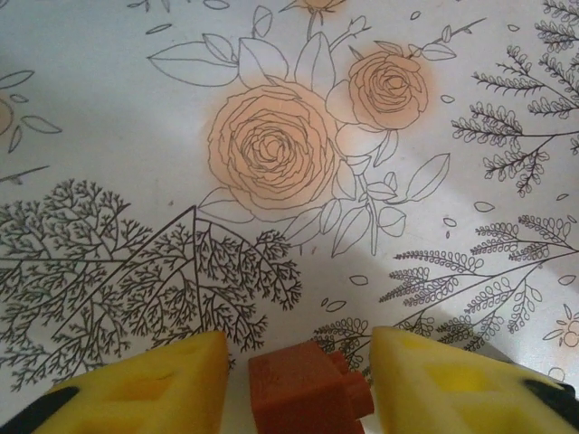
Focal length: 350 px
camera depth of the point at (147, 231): 0.097 metres
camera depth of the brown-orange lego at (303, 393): 0.069 metres
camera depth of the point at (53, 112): 0.097 metres
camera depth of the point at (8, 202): 0.093 metres
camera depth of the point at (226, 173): 0.102 metres
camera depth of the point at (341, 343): 0.102 metres
